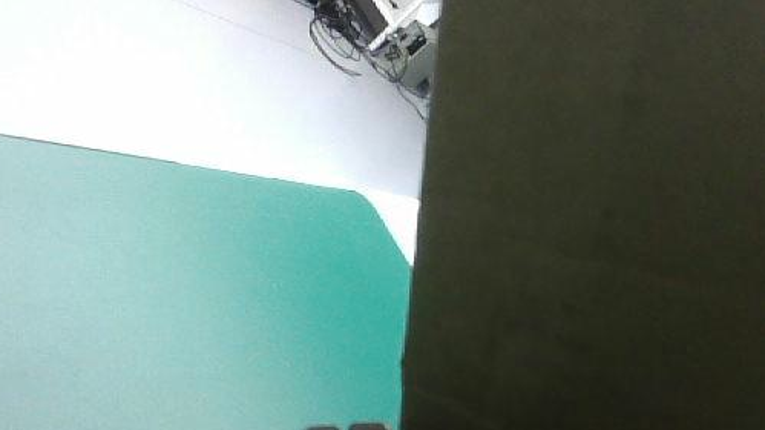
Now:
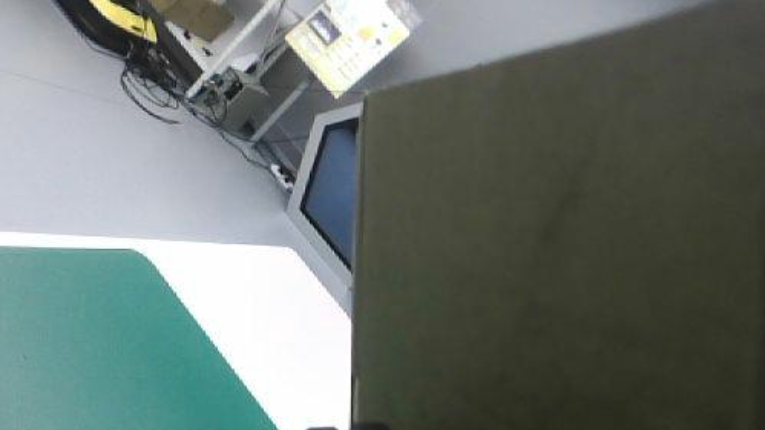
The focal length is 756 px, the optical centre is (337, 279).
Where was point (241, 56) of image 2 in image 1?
[427, 9]
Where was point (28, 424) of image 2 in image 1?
[276, 349]
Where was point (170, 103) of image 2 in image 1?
[353, 55]
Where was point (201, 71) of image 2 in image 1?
[386, 24]
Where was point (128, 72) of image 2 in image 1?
[316, 21]
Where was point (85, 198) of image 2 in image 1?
[269, 142]
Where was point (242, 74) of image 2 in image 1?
[427, 29]
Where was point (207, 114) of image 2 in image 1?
[387, 68]
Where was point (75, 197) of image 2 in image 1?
[261, 140]
